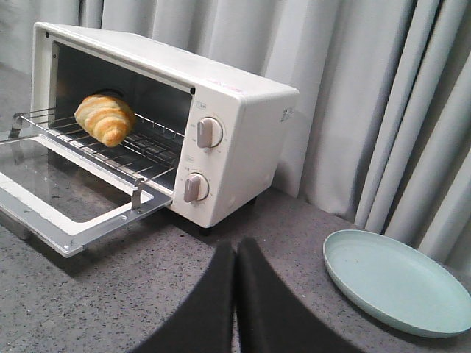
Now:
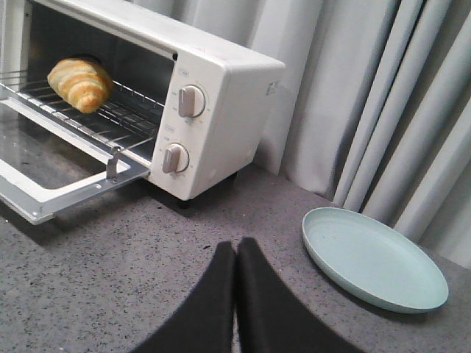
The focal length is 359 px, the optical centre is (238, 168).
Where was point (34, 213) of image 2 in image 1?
[66, 246]
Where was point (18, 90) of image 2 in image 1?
[47, 128]
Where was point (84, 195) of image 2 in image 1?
[111, 226]
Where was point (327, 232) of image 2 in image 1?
[349, 255]
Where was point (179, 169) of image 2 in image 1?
[199, 198]
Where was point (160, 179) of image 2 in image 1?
[181, 207]
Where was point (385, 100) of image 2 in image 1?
[400, 120]
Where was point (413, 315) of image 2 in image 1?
[442, 338]
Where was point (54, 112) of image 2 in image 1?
[81, 147]
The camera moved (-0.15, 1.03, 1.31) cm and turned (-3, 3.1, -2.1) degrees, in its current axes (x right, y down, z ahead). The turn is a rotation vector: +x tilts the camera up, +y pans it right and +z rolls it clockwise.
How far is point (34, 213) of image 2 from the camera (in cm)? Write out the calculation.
In image 1: (66, 246)
Lens distortion: small
With the camera's turn undone = (66, 246) rotated by (3, -3.1, 2.1) degrees = (41, 222)
Shift in y = 222 - 213 = 9 px, too small to triangulate
Depth by eye ~ 34.2 cm
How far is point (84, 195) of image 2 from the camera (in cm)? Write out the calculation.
In image 1: (111, 226)
Lens distortion: small
With the camera's turn undone = (111, 226) rotated by (3, -3.1, 2.1) degrees = (88, 203)
Shift in y = 203 - 195 = 8 px, too small to triangulate
Depth by eye ~ 39.0 cm
